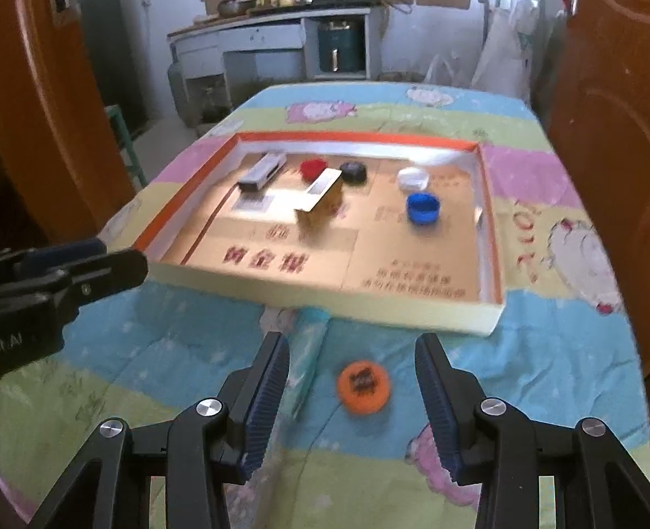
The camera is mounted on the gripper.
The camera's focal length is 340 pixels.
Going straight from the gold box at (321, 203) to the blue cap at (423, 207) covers 4 inches.
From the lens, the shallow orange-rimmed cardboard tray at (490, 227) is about 10 inches away.
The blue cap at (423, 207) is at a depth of 12 inches.
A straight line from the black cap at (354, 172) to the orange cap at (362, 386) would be 9 inches long.
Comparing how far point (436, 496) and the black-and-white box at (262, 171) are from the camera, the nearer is point (436, 496).
